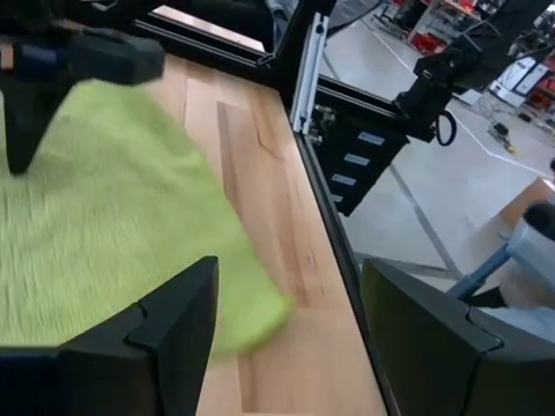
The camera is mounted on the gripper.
(1) Distance of point (375, 60) from the lens?
Solution: 4.1 m
(2) I need the actual distance from point (383, 216) to point (250, 135), not the on-screen one.
Solution: 1.9 m
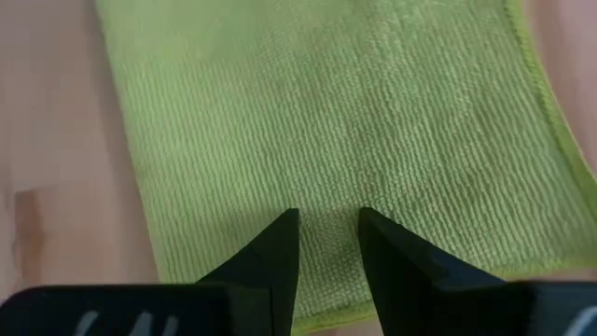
(3) Distance of point (442, 191) from the lens?
Solution: 0.1 m
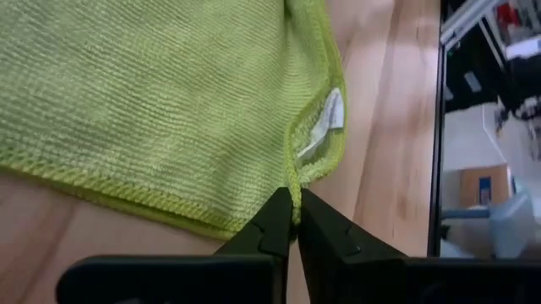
(4) Distance of point (476, 176) from the lens?
Solution: 2.3 m
